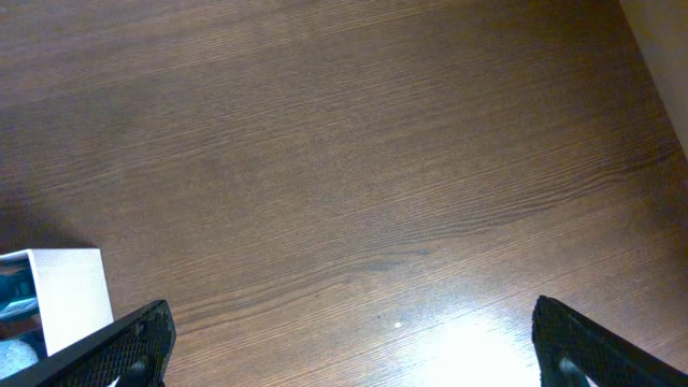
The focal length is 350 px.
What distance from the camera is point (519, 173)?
16.28 inches

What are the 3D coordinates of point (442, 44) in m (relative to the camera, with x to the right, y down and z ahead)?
(0.125, -0.182, 0.427)

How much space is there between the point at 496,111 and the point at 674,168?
9.92 inches

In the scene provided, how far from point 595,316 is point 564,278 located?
0.182ft

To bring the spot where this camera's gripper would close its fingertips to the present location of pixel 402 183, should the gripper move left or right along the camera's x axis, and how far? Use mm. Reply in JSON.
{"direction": "right", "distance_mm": 69}

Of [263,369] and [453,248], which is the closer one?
[263,369]

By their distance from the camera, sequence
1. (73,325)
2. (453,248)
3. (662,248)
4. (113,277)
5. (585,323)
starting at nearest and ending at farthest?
1. (585,323)
2. (73,325)
3. (113,277)
4. (453,248)
5. (662,248)

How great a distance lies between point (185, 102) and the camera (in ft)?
1.219

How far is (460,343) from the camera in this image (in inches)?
14.71

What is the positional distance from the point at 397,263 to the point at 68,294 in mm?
296

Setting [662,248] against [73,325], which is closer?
[73,325]

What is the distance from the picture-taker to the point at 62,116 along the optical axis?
352mm

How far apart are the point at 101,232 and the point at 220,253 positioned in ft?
0.383

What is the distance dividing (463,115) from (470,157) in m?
0.052

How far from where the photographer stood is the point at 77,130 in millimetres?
352

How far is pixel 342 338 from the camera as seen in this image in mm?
357

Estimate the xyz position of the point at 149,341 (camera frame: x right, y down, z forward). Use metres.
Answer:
(-0.043, 0.034, 0.078)

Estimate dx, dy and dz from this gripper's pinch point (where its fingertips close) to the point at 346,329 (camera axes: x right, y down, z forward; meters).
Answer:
(0.006, 0.107, 0.264)

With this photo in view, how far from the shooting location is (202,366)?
0.335 m

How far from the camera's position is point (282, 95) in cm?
38.8

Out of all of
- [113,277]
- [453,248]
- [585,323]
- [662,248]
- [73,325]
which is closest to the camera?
[585,323]

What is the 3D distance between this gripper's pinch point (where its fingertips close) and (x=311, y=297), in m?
0.276

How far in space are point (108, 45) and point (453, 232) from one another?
1.399 feet

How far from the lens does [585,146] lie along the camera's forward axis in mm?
432

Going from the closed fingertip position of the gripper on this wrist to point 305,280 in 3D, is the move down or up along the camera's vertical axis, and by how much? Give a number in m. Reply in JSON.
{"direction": "down", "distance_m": 0.056}

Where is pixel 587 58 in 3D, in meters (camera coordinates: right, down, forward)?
(0.324, -0.176, 0.454)

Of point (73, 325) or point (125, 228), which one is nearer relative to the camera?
point (73, 325)
